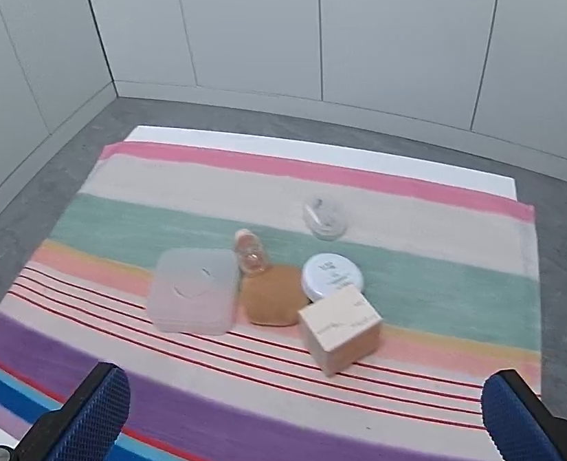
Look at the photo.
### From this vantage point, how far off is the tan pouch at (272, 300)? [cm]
37.6 centimetres

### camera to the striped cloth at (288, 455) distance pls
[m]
0.297 metres

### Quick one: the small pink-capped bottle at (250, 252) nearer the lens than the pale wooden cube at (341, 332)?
nope

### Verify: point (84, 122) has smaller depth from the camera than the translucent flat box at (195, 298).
nope

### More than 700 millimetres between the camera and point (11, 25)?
yep

